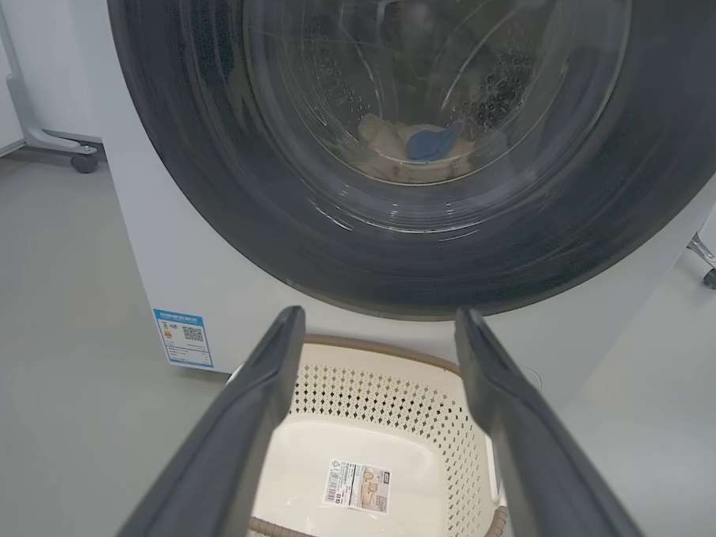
How far off is the blue sticker at pixel (183, 337) from whoever took this picture (centimetres)?
=> Roughly 54.9 cm from the viewpoint.
In this picture, how far from the camera is the spot at (32, 320) (centimetres)?
=> I'd say 67.7 cm.
What is the depth value of the washing machine door at pixel (665, 185) (centimetres)?
=> The depth is 30.9 cm.
depth check: the spot at (388, 193) vs the spot at (688, 183), which is farther
=> My answer is the spot at (388, 193).
So how far away from us is the spot at (171, 192) in this picture (centimetres)?
=> Roughly 41.4 cm from the viewpoint.
For this photo, is the spot at (629, 308) or the spot at (543, 258) closer to the camera?
=> The closer one is the spot at (543, 258).
